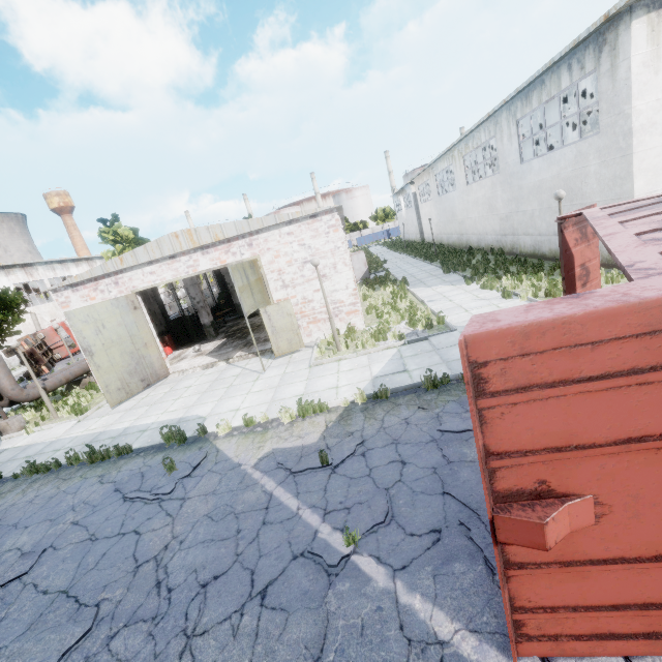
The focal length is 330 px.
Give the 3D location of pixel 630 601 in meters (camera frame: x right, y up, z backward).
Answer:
(2.37, -2.14, -2.62)

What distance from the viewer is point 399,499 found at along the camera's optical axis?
16.5ft

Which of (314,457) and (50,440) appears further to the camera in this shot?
(50,440)

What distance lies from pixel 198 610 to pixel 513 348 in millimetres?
4927

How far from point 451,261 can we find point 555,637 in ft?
74.2

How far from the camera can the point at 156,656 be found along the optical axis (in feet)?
12.5

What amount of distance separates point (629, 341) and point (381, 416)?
564cm

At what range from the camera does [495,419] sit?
7.57 ft

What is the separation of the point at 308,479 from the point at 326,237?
31.1ft

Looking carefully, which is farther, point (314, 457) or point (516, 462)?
point (314, 457)

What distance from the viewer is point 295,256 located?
13.3 meters

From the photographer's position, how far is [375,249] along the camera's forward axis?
2248 inches

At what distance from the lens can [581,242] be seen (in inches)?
295

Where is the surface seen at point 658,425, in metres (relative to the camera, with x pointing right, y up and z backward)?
(2.14, -0.62, -2.16)

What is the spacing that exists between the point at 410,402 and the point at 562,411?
213 inches

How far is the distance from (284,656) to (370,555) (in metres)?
1.38

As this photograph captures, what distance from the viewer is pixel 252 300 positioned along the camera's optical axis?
478 inches

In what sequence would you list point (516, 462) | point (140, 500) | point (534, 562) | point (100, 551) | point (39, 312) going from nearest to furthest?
point (516, 462) → point (534, 562) → point (100, 551) → point (140, 500) → point (39, 312)

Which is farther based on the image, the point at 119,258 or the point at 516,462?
the point at 119,258

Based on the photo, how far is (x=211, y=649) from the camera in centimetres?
373

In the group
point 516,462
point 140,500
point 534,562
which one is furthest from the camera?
point 140,500

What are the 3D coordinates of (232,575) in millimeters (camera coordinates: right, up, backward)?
(-1356, -3358, -4543)

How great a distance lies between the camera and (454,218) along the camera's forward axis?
29344 mm
